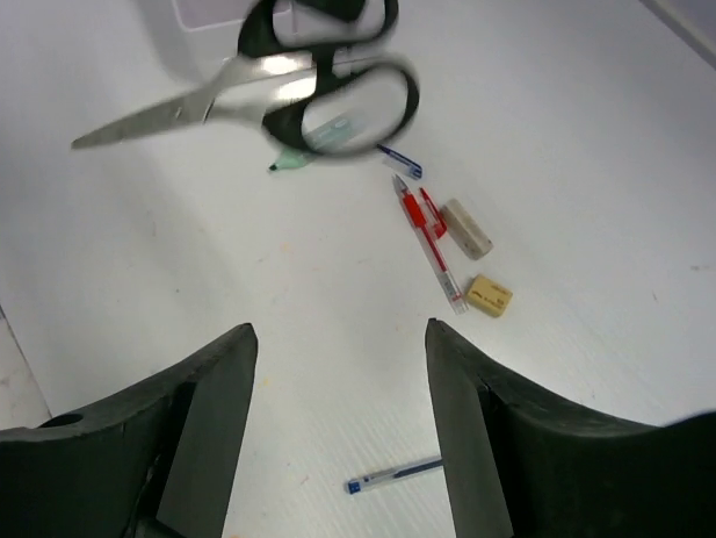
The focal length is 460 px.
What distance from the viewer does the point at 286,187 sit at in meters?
0.404

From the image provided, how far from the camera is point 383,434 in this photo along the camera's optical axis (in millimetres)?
338

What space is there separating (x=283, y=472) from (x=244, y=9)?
38.8 cm

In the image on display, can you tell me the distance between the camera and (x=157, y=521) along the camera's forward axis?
7.6 centimetres

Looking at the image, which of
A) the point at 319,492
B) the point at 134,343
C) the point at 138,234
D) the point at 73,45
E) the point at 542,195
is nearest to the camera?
the point at 319,492

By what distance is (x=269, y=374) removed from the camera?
0.349m

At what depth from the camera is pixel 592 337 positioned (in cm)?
37.2

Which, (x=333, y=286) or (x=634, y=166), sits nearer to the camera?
(x=333, y=286)

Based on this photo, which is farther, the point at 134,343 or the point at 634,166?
the point at 634,166

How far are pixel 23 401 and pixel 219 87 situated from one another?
31.3 cm

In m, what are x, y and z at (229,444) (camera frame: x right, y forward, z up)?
(-0.033, 0.117, -0.045)

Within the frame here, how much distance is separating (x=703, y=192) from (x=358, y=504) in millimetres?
415

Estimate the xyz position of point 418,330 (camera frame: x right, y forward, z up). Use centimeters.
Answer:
(4.8, 36.7, -4.9)

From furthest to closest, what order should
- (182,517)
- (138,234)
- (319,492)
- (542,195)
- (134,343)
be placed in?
(542,195)
(138,234)
(134,343)
(319,492)
(182,517)

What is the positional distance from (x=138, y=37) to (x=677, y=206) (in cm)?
54.0

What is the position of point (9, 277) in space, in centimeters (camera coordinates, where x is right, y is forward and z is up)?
(-28.0, 36.3, -0.7)

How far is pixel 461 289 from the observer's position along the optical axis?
1.246 feet

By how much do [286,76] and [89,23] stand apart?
431 millimetres

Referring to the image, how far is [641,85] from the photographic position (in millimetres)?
465

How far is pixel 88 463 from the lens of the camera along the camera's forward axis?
0.057m

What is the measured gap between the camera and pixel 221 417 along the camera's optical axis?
0.362 feet

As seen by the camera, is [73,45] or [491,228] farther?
[73,45]

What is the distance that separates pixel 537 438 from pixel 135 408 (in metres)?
0.066
